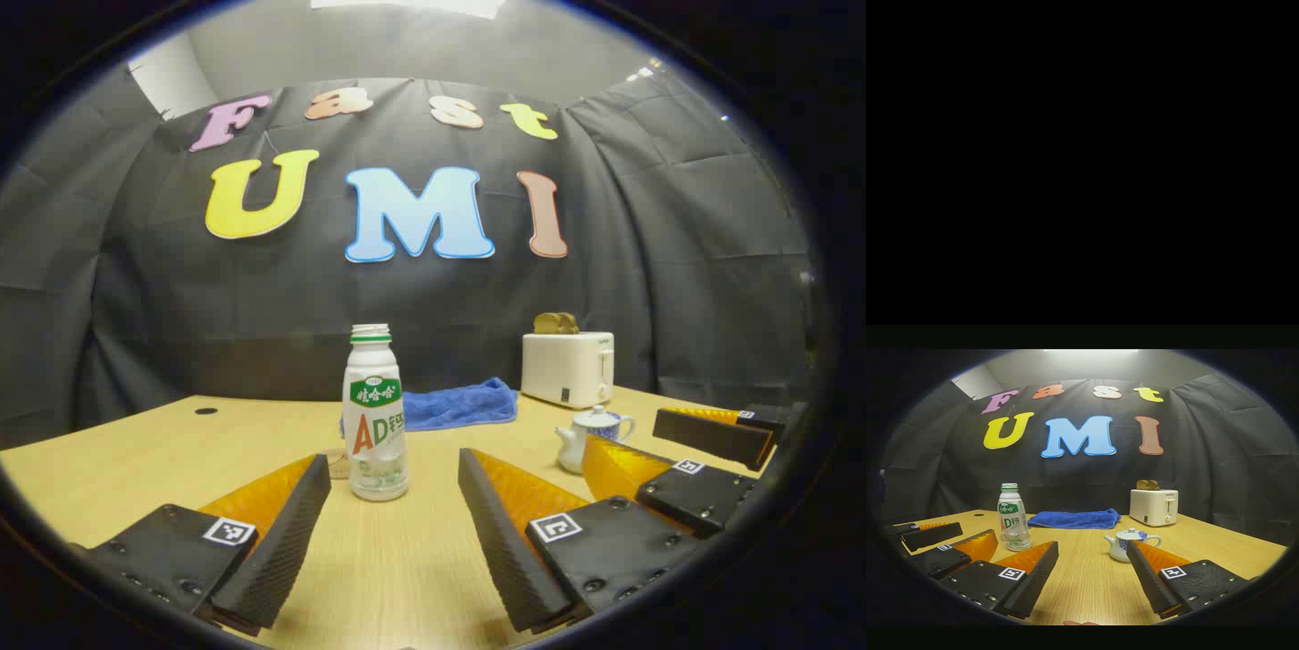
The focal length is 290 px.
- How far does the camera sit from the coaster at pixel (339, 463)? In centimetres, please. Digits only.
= 34.0
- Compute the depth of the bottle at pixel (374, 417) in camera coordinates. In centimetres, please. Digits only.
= 24.5
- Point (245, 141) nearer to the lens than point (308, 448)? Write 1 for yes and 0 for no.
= 0
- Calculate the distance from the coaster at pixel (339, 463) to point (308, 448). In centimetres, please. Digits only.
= 8.3
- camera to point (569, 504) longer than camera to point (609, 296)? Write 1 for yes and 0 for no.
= 0
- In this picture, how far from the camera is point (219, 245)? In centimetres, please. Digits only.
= 58.8
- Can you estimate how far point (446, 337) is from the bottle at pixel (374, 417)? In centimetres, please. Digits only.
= 48.1
